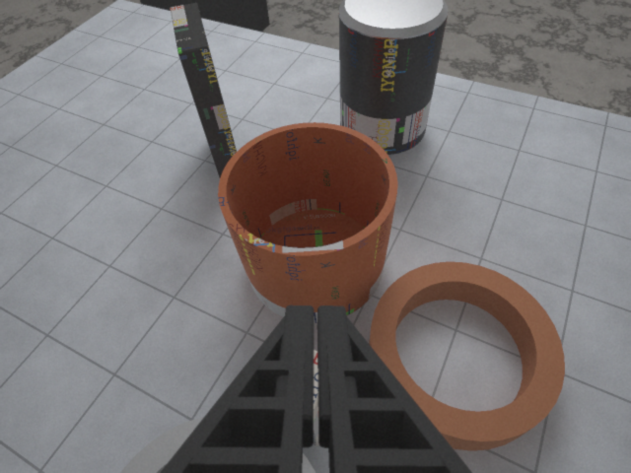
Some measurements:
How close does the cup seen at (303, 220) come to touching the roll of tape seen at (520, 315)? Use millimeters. 10
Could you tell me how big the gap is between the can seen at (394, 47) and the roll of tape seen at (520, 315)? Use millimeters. 119
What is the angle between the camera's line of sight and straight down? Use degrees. 36
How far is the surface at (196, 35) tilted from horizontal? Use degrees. 0
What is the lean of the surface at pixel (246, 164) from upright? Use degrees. 1
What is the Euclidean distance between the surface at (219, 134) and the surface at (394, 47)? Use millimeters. 136
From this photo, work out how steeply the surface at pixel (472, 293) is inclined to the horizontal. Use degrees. 90
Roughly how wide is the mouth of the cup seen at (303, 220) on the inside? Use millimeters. 90
